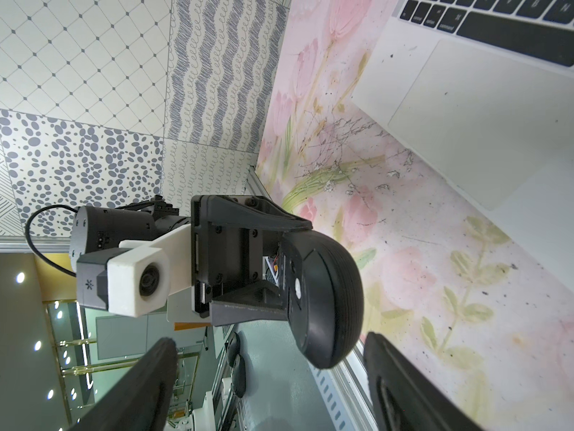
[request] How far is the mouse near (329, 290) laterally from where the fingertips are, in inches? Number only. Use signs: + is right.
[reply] 1
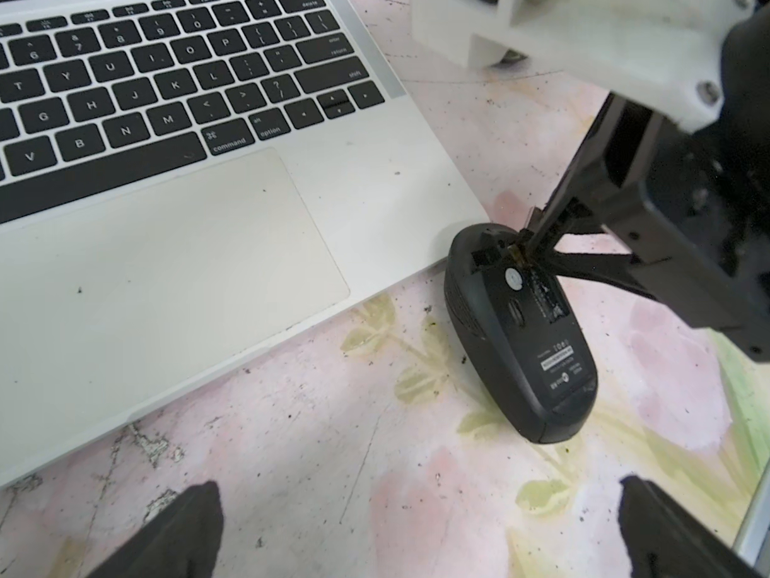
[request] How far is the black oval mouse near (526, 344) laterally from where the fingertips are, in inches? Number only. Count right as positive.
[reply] 2
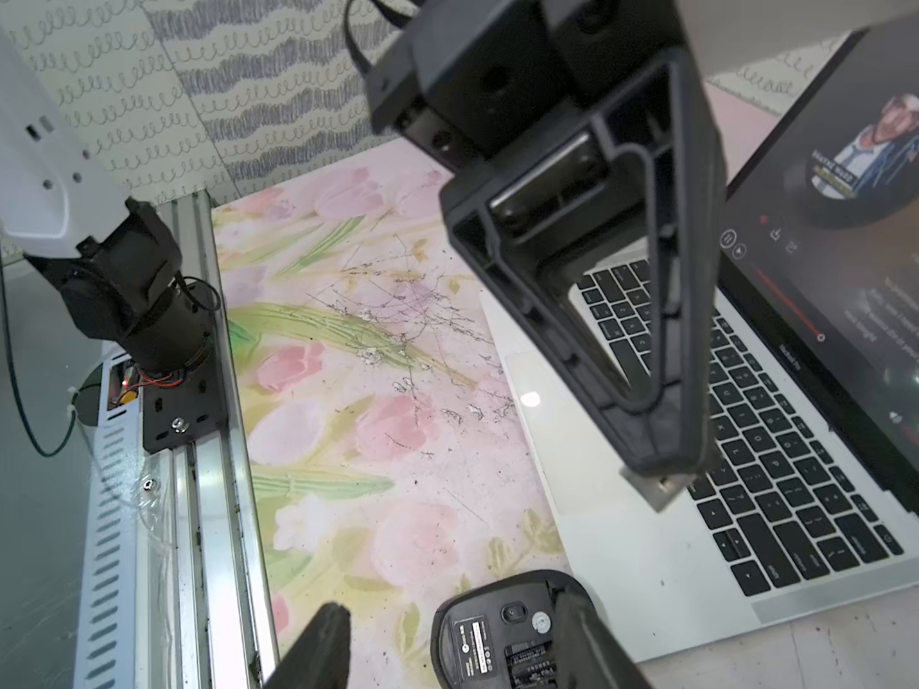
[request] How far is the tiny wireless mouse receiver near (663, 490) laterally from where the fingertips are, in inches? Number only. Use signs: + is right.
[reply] 2
